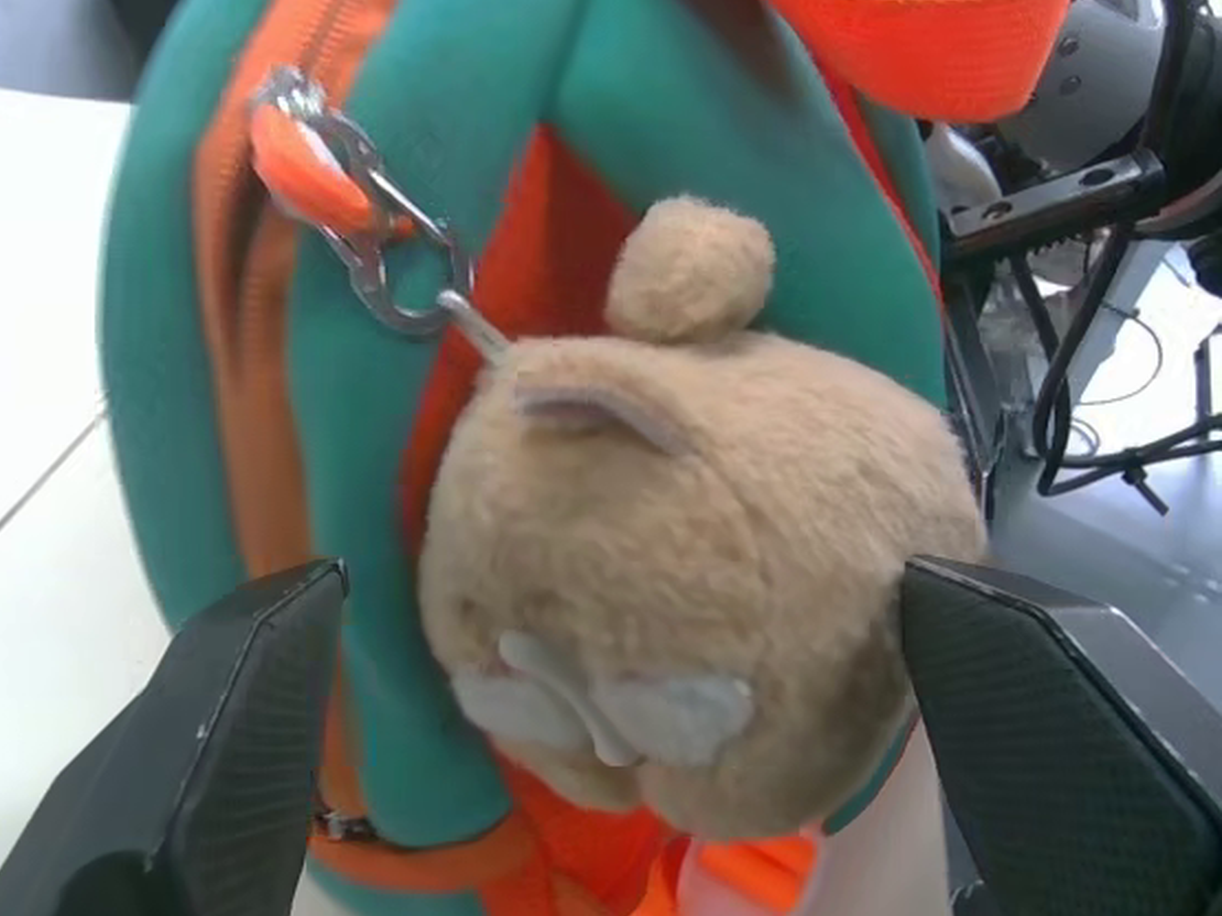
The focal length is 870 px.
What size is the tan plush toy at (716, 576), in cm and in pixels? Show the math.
True span: about 6.8 cm
Edges: (502, 355), (884, 751)
Apparent span = sqrt((884 - 502)^2 + (751 - 355)^2) = 550 px
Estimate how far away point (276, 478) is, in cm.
12.2
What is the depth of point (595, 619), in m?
0.098
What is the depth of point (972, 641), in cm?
8.5
